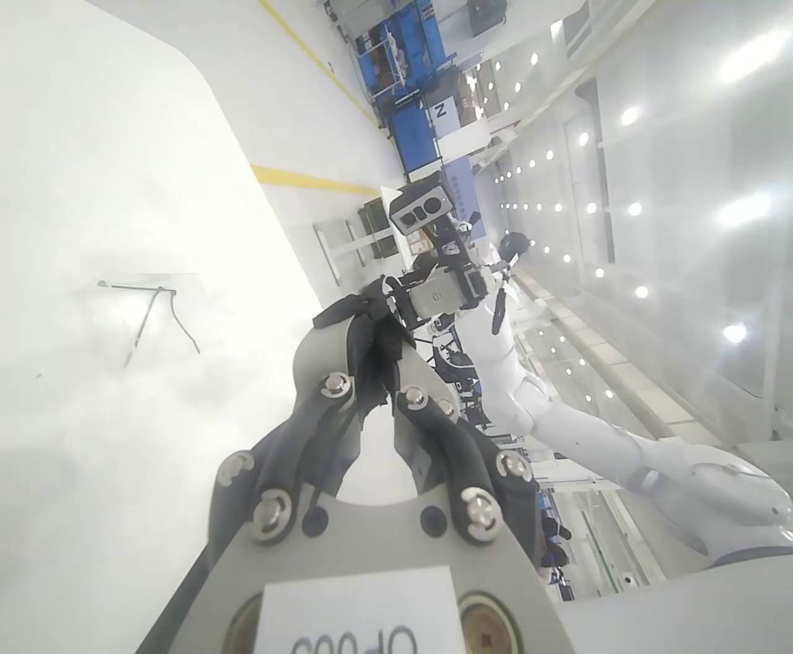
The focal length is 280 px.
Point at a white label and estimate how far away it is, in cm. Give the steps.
Position in the image: (357, 610)
Opposite edges: (259, 610), (458, 610)
Apparent size = 458 - 259 = 199 px
Real size: about 3.3 cm
Distance from the camera = focal length * real size / apparent size = 280 * 3.3 / 199 = 4.6 cm
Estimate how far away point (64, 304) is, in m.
0.250
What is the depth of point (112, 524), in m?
0.243
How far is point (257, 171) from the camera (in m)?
1.625
